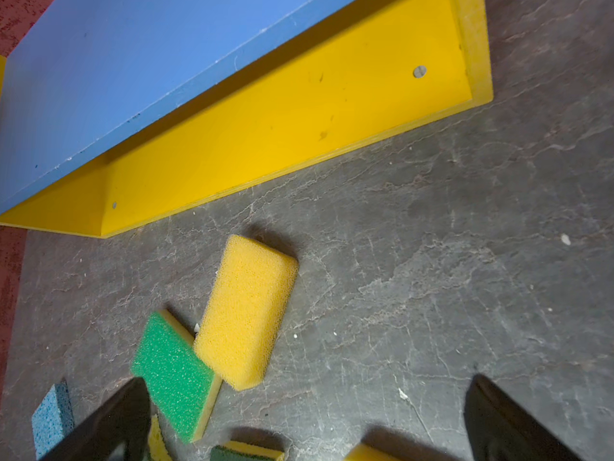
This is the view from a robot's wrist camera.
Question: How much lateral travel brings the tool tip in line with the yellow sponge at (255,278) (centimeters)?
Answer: 4.3 centimeters left.

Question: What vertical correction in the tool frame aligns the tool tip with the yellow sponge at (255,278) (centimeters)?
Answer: 8.4 centimeters down.

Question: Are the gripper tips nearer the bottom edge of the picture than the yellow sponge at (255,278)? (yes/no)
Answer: Yes.

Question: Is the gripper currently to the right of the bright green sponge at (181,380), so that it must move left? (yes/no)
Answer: Yes.

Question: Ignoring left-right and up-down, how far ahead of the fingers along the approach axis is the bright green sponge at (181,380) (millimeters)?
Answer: Approximately 153 millimeters.

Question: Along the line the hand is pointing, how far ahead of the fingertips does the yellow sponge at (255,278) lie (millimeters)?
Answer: Approximately 167 millimeters.

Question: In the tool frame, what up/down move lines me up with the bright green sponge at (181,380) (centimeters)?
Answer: 18.8 centimeters down.

